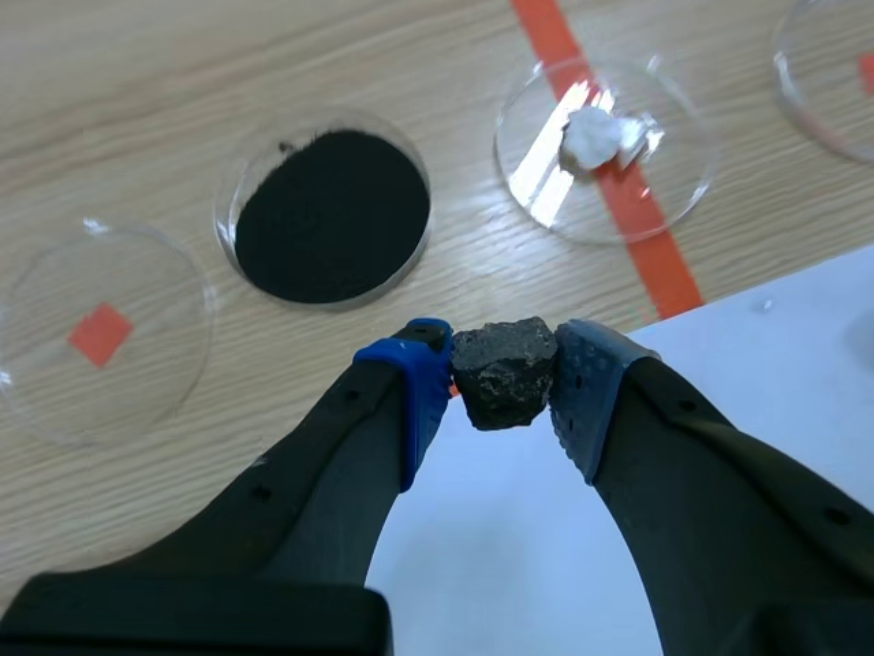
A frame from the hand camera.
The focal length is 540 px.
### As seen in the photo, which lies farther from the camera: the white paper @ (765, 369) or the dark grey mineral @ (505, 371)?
white paper

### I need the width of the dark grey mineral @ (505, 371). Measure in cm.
2.4

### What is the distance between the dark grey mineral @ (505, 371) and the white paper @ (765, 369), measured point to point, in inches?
5.5

